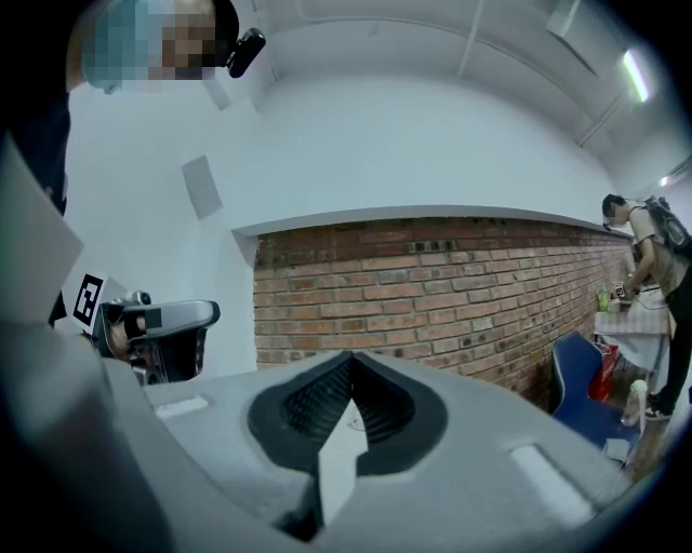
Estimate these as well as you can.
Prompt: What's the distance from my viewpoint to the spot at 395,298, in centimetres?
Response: 62.2

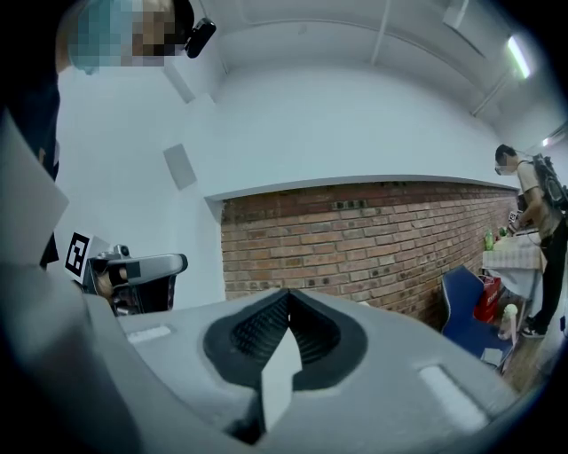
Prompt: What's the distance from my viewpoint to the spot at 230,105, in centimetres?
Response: 80.4

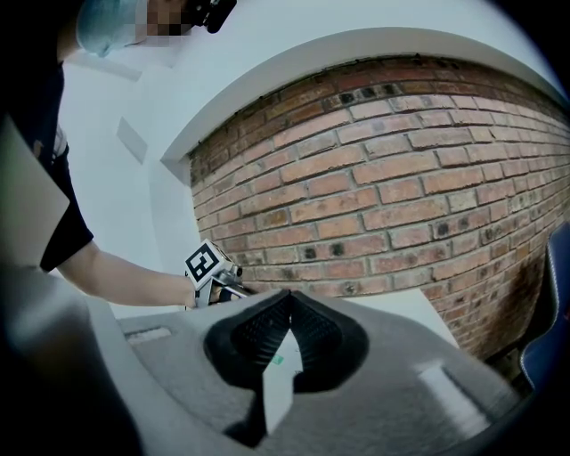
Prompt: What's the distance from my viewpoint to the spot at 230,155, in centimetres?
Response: 46.1

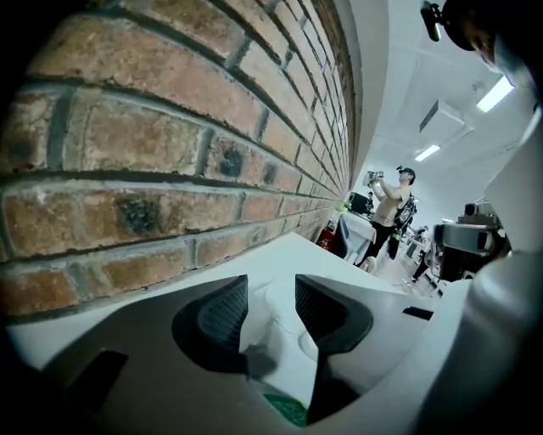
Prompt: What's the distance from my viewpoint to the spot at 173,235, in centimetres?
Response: 11.3

